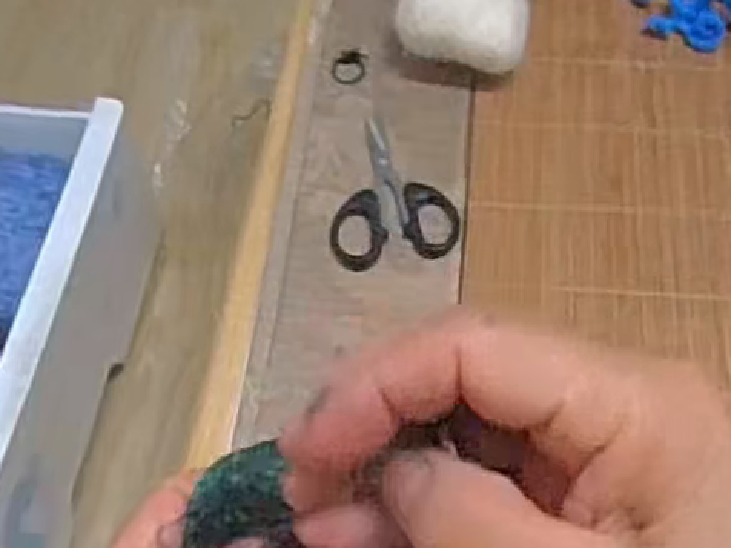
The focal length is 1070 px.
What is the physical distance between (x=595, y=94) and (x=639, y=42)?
0.190 ft

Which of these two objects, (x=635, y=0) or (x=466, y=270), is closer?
(x=466, y=270)

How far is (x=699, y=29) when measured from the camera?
0.710m

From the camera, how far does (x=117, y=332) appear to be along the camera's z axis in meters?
1.206

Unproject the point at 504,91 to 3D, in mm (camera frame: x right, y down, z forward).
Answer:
(93, -122, 701)

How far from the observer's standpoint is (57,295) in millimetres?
997

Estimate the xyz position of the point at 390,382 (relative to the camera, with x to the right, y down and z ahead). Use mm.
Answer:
(6, 22, 219)

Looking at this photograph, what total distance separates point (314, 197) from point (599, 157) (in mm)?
182

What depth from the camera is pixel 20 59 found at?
1.553m

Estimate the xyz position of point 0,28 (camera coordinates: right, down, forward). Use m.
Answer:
(-0.530, -0.361, 1.595)

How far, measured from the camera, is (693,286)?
61.0cm

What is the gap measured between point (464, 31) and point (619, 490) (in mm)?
507

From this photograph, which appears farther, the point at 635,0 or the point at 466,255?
the point at 635,0

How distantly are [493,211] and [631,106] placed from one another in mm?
127

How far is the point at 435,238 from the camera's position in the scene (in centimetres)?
64.4

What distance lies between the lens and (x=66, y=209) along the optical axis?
41.00 inches

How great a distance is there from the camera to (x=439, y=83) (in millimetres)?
711

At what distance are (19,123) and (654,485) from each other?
1069 mm

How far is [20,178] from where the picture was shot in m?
1.137

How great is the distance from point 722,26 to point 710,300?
21.5 cm
